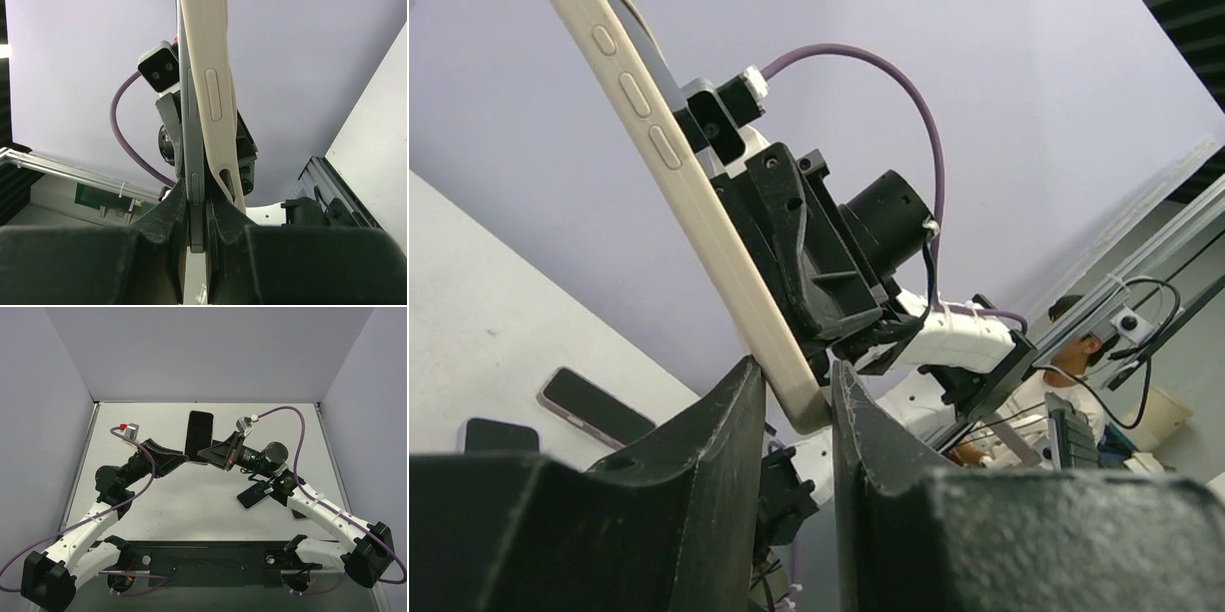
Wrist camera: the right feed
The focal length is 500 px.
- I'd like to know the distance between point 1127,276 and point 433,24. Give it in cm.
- approx. 108.5 cm
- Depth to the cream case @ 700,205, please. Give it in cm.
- approx. 12.6 cm
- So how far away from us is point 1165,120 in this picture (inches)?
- approx. 31.9 in
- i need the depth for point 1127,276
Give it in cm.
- approx. 76.7 cm
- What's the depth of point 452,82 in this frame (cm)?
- approx. 72.9 cm
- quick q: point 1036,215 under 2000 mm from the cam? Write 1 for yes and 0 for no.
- 1
